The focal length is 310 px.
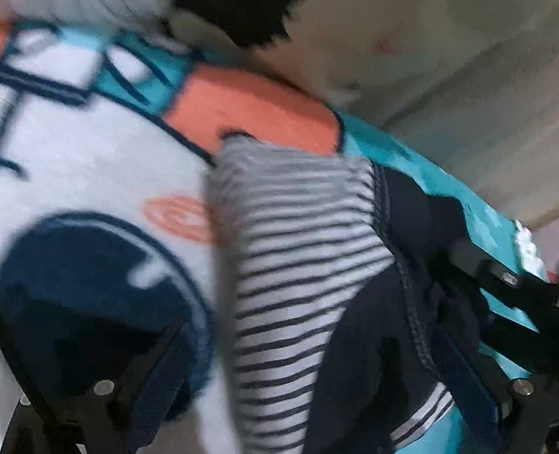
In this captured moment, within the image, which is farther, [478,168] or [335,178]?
[478,168]

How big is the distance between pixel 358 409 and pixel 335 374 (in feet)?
0.06

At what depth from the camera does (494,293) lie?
0.14 meters

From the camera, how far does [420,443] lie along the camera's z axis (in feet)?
0.47

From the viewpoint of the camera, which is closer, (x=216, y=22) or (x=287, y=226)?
(x=287, y=226)

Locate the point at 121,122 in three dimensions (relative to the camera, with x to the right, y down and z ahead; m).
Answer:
(-0.092, -0.059, 0.153)

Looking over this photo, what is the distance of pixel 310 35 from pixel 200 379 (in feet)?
0.68

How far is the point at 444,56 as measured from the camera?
0.19m

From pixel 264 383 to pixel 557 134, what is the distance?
17.79 inches

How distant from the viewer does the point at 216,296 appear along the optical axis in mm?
138

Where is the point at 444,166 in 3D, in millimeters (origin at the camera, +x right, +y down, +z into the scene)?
(217, -83, 362)

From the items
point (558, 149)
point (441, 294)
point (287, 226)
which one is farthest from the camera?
point (558, 149)

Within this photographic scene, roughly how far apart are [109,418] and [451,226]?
19.4 centimetres

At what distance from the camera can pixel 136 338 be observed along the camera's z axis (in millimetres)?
112

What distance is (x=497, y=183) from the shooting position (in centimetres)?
37.9

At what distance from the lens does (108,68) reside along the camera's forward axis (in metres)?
0.16

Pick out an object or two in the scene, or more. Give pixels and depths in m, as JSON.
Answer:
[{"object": "folded pants", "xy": [317, 299], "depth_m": 0.110}, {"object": "cartoon blanket", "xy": [68, 180], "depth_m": 0.125}]

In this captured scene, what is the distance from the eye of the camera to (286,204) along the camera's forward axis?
12.3 centimetres
